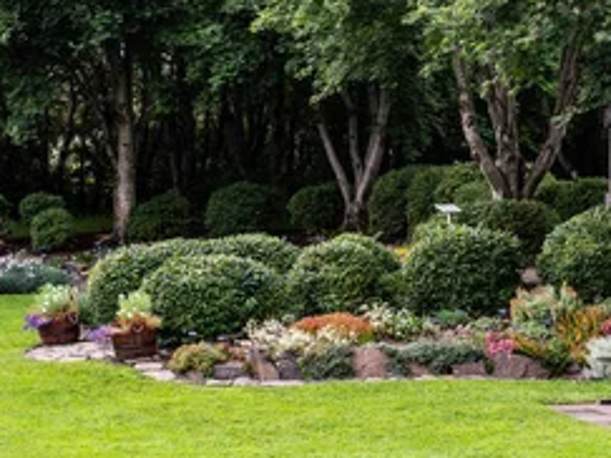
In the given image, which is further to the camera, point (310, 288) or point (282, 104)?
point (282, 104)

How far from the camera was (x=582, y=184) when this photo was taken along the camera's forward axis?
80.1 ft

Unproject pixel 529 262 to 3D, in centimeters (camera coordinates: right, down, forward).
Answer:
(307, 47, 2030)

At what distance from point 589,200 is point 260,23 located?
6231 mm

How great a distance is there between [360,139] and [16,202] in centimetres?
1046

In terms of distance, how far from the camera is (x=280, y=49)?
27586 mm

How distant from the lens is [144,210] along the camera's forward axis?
31.1m

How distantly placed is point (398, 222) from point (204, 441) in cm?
1785

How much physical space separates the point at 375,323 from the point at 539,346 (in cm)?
227

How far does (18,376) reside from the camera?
15.2 meters

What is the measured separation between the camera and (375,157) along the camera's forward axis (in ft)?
96.8

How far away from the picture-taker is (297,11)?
23369 millimetres

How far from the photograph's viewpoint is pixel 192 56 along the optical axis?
2934 cm

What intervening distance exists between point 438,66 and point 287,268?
5.76 metres

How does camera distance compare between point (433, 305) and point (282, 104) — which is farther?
point (282, 104)

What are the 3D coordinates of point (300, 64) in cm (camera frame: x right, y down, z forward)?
(-9, -322, 2924)

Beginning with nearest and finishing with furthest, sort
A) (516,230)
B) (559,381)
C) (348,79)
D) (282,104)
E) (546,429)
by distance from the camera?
(546,429)
(559,381)
(516,230)
(348,79)
(282,104)

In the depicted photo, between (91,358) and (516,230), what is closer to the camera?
(91,358)

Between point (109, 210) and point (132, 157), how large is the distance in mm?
9063

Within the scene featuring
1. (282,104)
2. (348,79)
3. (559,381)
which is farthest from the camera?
(282,104)

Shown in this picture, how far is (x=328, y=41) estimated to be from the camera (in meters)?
23.7

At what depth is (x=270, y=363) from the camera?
14.6m

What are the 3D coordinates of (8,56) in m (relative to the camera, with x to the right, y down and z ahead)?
(-5.81, -3.40, 30.14)
